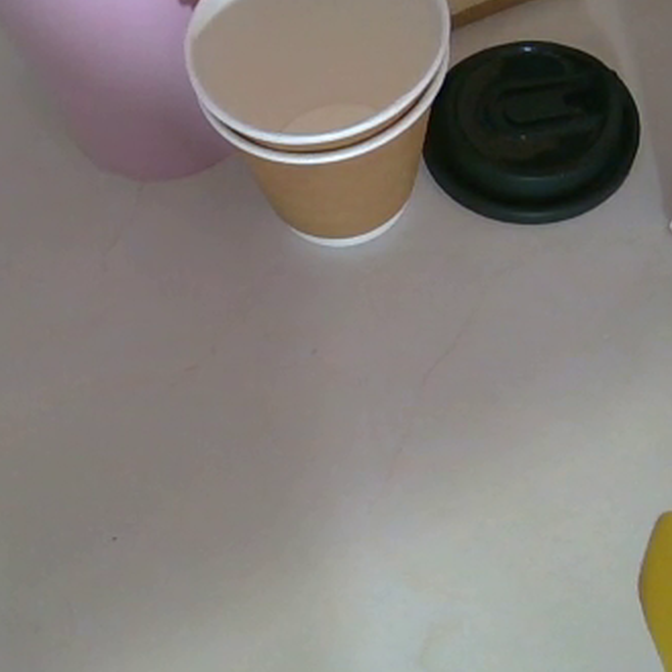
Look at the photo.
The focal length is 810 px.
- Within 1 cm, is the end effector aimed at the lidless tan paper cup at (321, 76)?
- Nope
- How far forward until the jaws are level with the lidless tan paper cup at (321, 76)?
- Approx. 22.3 cm
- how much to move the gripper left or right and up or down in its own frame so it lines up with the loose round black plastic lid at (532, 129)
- 12.3 cm right / 2.3 cm down
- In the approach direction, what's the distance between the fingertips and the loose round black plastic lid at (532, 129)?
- Approx. 25.1 cm
